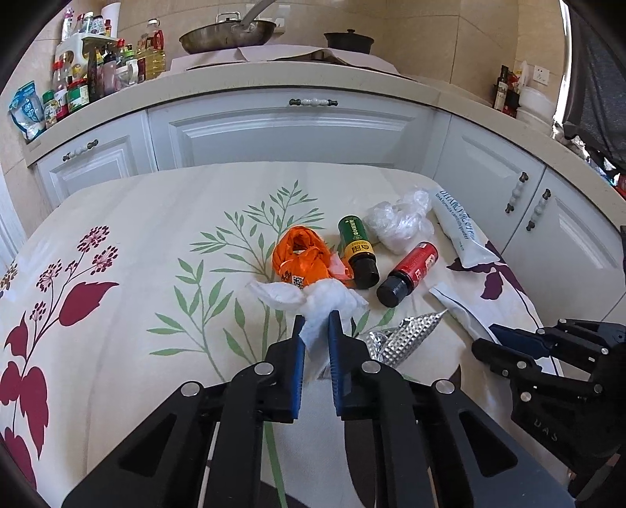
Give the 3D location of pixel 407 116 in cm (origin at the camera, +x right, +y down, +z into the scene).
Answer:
(26.7, -42.8, 57.3)

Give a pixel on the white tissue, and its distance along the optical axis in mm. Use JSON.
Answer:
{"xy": [313, 299], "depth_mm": 124}

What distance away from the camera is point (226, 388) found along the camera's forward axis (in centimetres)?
7.1

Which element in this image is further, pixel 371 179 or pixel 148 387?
pixel 371 179

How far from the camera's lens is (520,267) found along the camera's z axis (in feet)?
1.478

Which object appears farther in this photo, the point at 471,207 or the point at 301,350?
the point at 471,207

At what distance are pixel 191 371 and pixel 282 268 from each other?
3.62 inches

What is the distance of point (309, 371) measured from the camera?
0.410ft

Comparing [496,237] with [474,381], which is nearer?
[474,381]

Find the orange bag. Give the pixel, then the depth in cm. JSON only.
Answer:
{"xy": [301, 260], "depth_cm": 15.6}

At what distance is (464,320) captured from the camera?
0.508ft

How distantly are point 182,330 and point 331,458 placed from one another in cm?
12.4

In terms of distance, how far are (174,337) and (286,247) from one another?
101mm

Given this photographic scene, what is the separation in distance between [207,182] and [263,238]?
0.160m

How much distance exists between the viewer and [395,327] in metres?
0.159

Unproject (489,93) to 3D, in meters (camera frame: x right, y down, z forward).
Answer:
(0.721, -0.705, 0.605)

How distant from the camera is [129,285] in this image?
0.528 feet

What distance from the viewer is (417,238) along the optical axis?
202 mm

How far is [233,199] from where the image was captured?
0.866 feet
